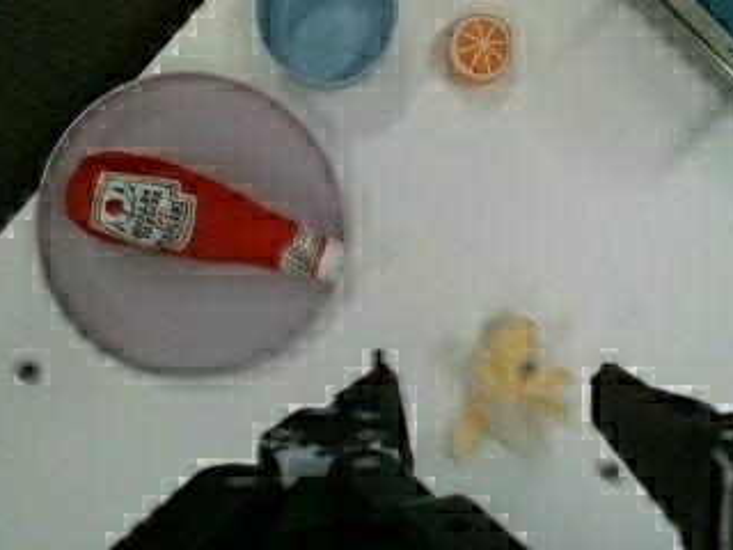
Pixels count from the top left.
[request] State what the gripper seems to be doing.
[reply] reaching for a yellow and white object
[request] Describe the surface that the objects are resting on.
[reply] The objects are on a smooth white tabletop.
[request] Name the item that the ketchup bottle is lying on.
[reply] a round grayish-purple plate
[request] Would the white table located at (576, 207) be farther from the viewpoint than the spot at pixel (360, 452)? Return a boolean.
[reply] True
